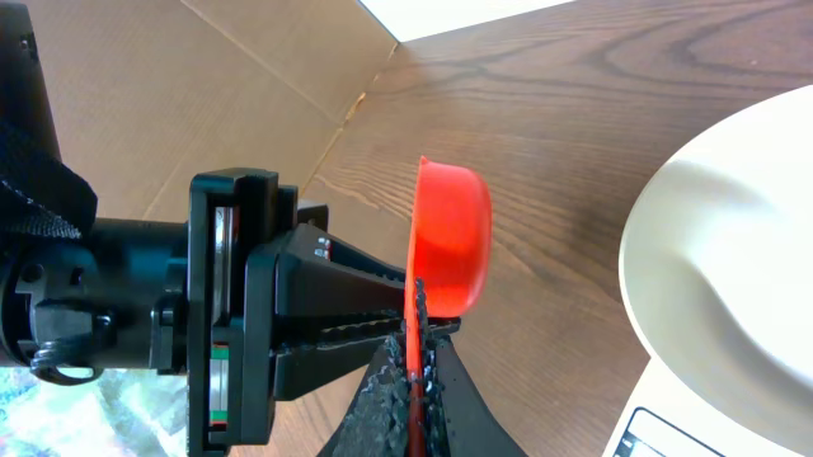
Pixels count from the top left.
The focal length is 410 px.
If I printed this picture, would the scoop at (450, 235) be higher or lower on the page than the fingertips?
higher
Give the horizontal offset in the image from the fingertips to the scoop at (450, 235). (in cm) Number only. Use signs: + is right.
1.7
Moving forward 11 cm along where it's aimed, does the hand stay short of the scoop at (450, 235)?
no
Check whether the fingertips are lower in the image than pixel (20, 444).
no
